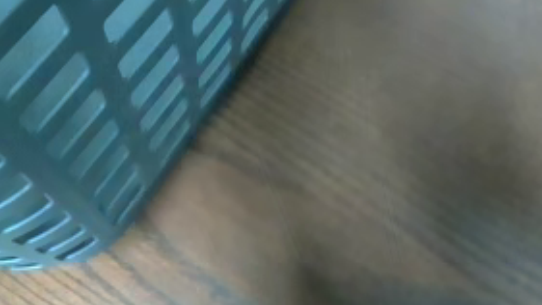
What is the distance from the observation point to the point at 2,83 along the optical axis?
15.0 centimetres

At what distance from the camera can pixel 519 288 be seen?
0.308 m

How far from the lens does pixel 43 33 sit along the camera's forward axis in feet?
0.509

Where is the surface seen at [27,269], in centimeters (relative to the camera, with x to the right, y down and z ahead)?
(-12.3, 5.9, 31.8)

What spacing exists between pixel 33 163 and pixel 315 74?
20.1 cm

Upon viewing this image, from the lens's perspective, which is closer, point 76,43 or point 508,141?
point 76,43

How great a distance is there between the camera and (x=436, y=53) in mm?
360

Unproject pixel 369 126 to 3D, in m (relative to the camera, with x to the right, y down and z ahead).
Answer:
(0.053, -0.015, 0.343)

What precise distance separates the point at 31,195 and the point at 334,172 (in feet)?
0.561

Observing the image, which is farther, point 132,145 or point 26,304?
point 26,304

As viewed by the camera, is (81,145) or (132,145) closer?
(81,145)

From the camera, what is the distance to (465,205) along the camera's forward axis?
325mm

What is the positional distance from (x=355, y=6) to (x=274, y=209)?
0.135m

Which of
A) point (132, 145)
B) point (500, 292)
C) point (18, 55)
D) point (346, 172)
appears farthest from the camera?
point (346, 172)

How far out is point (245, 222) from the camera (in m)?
0.325

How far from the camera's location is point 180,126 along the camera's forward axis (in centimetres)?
28.9

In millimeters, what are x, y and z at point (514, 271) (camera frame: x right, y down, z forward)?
(119, 58, 311)

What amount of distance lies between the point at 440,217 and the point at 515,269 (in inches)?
1.69

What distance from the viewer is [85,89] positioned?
18.7 cm

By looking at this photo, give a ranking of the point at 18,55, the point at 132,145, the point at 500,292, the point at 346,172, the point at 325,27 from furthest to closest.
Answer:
1. the point at 325,27
2. the point at 346,172
3. the point at 500,292
4. the point at 132,145
5. the point at 18,55

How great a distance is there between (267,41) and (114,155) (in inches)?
6.12

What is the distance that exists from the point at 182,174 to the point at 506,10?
0.699ft

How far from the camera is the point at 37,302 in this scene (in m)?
0.313
